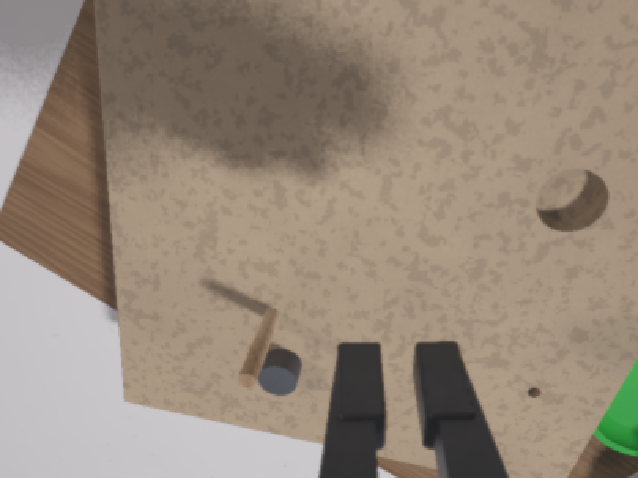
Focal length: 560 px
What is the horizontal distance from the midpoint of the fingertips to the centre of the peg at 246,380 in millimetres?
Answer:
53 millimeters
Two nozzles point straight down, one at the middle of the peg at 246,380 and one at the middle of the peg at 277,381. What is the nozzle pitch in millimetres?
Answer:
20 millimeters
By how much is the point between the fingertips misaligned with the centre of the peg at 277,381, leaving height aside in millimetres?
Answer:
66 millimeters
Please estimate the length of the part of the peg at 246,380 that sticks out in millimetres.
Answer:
30 millimeters
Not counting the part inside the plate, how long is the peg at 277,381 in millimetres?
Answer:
9 millimeters
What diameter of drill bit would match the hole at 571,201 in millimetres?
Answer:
18 millimeters
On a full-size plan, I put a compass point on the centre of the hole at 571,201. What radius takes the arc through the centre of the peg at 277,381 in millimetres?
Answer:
102 millimeters
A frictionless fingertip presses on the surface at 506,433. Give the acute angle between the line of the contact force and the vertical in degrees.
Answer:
0°
